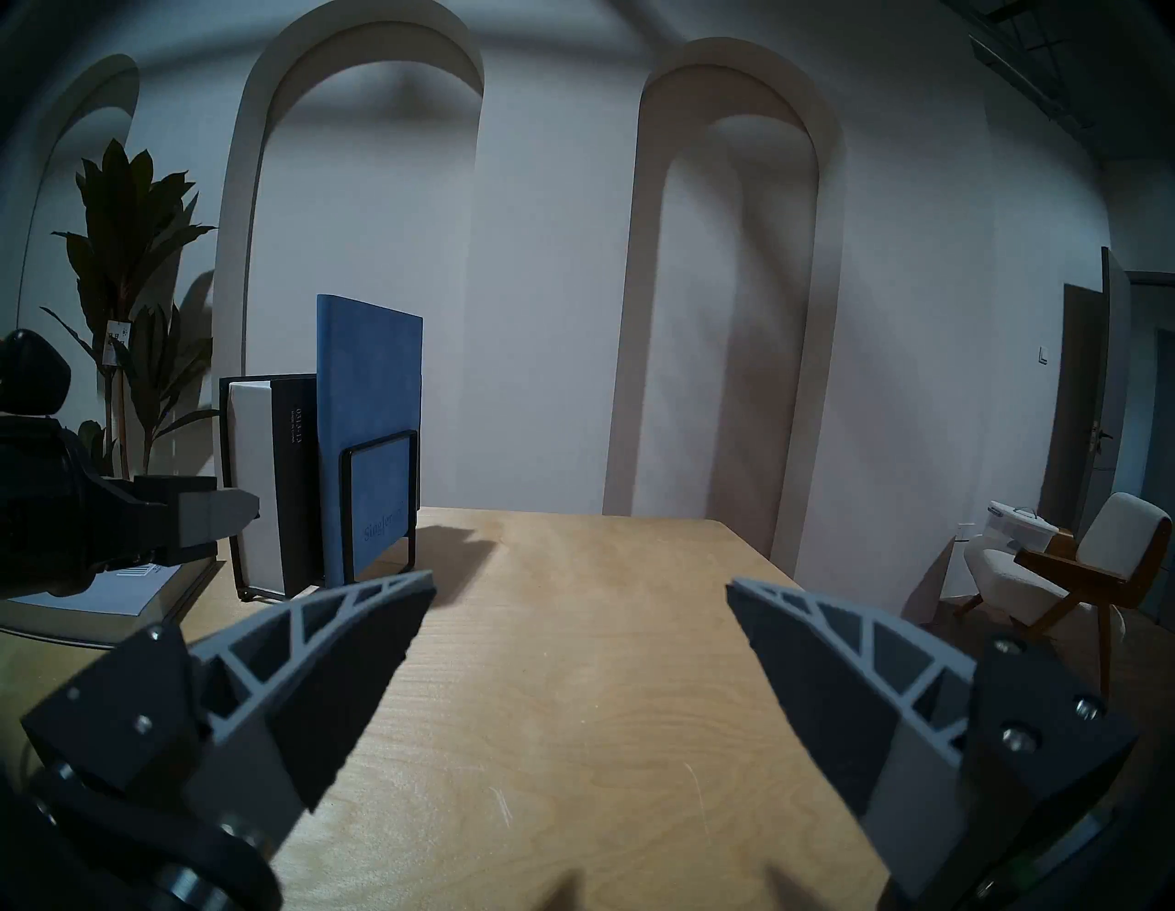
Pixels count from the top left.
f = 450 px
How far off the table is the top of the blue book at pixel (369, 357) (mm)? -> 236
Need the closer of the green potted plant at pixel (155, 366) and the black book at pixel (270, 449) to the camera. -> black book
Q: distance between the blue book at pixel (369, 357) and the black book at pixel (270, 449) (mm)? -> 105
